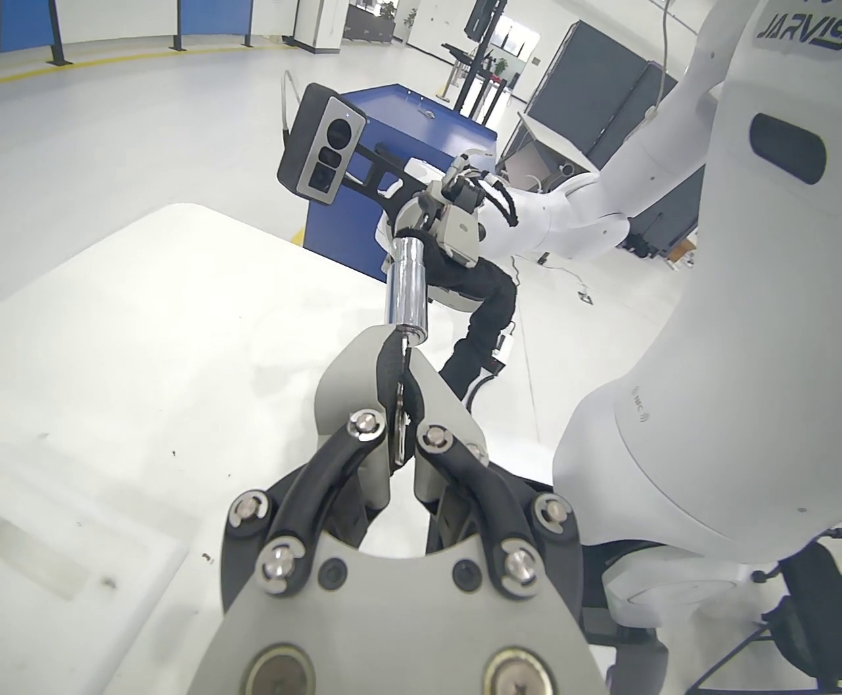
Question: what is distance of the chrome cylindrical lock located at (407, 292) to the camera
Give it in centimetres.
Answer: 14.2 centimetres.

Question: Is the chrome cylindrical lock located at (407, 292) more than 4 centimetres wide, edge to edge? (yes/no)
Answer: No.

